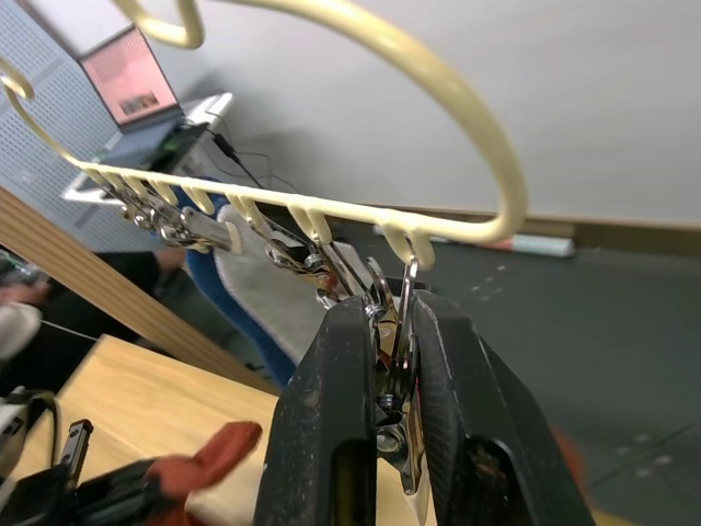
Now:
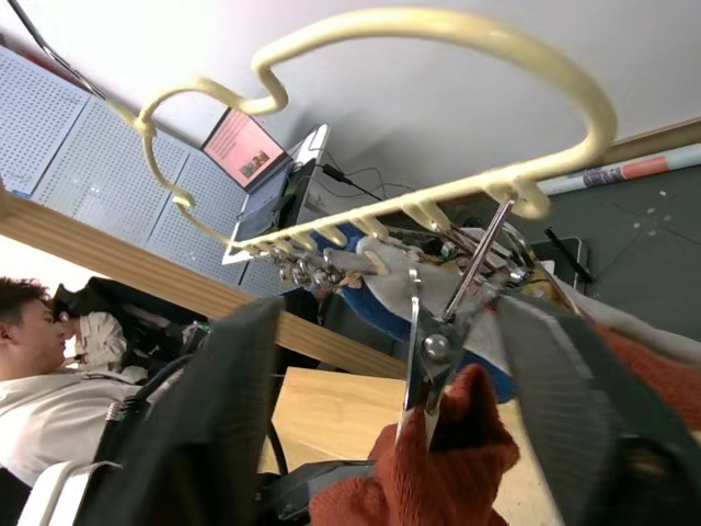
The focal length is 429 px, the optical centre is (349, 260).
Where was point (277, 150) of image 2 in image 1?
[170, 98]
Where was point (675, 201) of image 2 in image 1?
[509, 277]
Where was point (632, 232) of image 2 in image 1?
[471, 293]
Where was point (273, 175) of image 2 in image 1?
[156, 123]
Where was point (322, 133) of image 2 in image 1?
[225, 100]
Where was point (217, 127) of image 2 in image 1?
[106, 44]
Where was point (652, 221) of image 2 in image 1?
[487, 288]
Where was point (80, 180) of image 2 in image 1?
out of view
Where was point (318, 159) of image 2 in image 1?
[212, 125]
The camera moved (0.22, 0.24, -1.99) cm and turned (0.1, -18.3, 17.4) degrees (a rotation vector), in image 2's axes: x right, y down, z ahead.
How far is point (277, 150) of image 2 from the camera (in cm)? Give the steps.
Same point in image 1: (170, 98)
Lens distortion: small
With the camera's turn undone = (170, 98) rotated by (-0.1, 18.3, -17.4) degrees = (279, 149)
Parallax in x = 279 - 277 = 2 px, too small to triangulate
Estimated depth ≈ 130.1 cm
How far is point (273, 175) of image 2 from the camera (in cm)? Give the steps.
Same point in image 1: (156, 123)
Lens distortion: small
With the camera's turn undone = (156, 123) rotated by (-0.1, 18.3, -17.4) degrees = (275, 175)
Parallax in x = 275 - 273 = 2 px, too small to triangulate
Estimated depth ≈ 141.0 cm
